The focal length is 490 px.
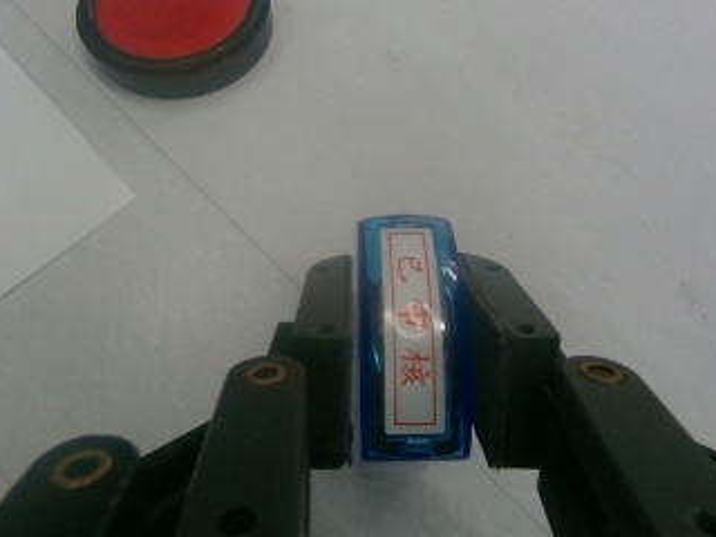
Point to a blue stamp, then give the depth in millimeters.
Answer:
(412, 336), 88 millimeters

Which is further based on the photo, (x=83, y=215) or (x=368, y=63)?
(x=368, y=63)

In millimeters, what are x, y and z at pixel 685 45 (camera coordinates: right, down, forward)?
(128, -87, 188)

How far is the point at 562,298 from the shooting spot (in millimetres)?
149

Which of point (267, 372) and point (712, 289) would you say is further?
point (712, 289)

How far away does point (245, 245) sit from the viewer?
154mm

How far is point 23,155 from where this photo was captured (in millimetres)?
165

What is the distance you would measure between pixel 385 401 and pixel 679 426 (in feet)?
0.144

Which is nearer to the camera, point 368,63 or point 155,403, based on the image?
point 155,403

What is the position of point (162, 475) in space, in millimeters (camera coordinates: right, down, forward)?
(-25, 27, 63)

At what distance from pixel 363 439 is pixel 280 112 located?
0.125 meters

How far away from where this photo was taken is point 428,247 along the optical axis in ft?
0.312

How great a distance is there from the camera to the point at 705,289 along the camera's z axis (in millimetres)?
151

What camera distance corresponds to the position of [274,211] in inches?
6.25

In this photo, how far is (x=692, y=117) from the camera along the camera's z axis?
175mm

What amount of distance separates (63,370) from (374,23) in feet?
0.535

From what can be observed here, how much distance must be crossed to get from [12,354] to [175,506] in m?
0.110

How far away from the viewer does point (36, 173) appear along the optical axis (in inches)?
6.40
